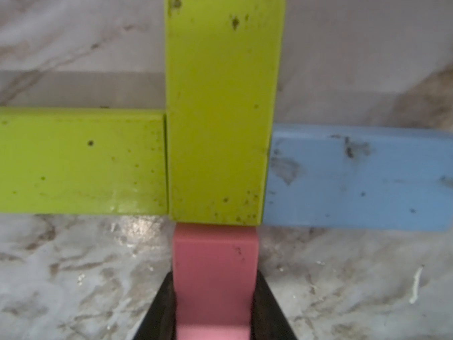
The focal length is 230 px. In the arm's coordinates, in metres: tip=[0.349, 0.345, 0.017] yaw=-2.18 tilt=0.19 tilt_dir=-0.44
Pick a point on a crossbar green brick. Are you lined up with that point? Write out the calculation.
Crossbar green brick: pixel (61, 161)
Going straight down, the gripper lands at: (216, 283)
Offset right in the image ≈ -0.045 m
Offset up in the image ≈ 0.054 m
Image right, in the arm's axes = (cos(yaw), sin(yaw)) = (cos(-2.18), sin(-2.18)) = (-0.572, -0.820)
Image up, in the arm's axes = (-sin(yaw), cos(yaw)) = (0.820, -0.572)
Move = offset right × image right + offset up × image up = -0.045 × (-0.572, -0.820) + 0.054 × (0.820, -0.572) = (0.070, 0.006) m
Target = tip + move = (0.349, 0.345) + (0.070, 0.006) = (0.419, 0.351) m
Distance to move = √(0.070² + 0.006²) = 0.070 m
Lined up (within 0.02 m)? 0.070 ≥ 0.02, so no
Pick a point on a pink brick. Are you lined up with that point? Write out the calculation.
Pink brick: pixel (215, 255)
Going straight down, the gripper lands at: (216, 283)
Offset right in the image ≈ -0.001 m
Offset up in the image ≈ 0.025 m
Image right, in the arm's axes = (cos(yaw), sin(yaw)) = (cos(-2.18), sin(-2.18)) = (-0.572, -0.820)
Image up, in the arm's axes = (-sin(yaw), cos(yaw)) = (0.820, -0.572)
Move = offset right × image right + offset up × image up = -0.001 × (-0.572, -0.820) + 0.025 × (0.820, -0.572) = (0.021, -0.013) m
Target = tip + move = (0.349, 0.345) + (0.021, -0.013) = (0.370, 0.332) m
Distance to move = √(0.021² + (-0.013)²) = 0.025 m
Lined up (within 0.02 m)? 0.025 ≥ 0.02, so no
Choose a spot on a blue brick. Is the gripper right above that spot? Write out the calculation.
Blue brick: pixel (367, 178)
Going straight down, the gripper lands at: (216, 283)
Offset right in the image ≈ 0.045 m
Offset up in the image ≈ 0.051 m
Image right, in the arm's axes = (cos(yaw), sin(yaw)) = (cos(-2.18), sin(-2.18)) = (-0.572, -0.820)
Image up, in the arm's axes = (-sin(yaw), cos(yaw)) = (0.820, -0.572)
Move = offset right × image right + offset up × image up = 0.045 × (-0.572, -0.820) + 0.051 × (0.820, -0.572) = (0.016, -0.066) m
Target = tip + move = (0.349, 0.345) + (0.016, -0.066) = (0.365, 0.279) m
Distance to move = √(0.016² + (-0.066)²) = 0.068 m
Lined up (within 0.02 m)? 0.068 ≥ 0.02, so no
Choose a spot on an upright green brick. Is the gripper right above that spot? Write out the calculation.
Upright green brick: pixel (223, 106)
Going straight down, the gripper lands at: (216, 283)
Offset right in the image ≈ 0.002 m
Offset up in the image ≈ 0.069 m
Image right, in the arm's axes = (cos(yaw), sin(yaw)) = (cos(-2.18), sin(-2.18)) = (-0.572, -0.820)
Image up, in the arm's axes = (-sin(yaw), cos(yaw)) = (0.820, -0.572)
Move = offset right × image right + offset up × image up = 0.002 × (-0.572, -0.820) + 0.069 × (0.820, -0.572) = (0.055, -0.041) m
Target = tip + move = (0.349, 0.345) + (0.055, -0.041) = (0.404, 0.304) m
Distance to move = √(0.055² + (-0.041)²) = 0.069 m
Lined up (within 0.02 m)? 0.069 ≥ 0.02, so no
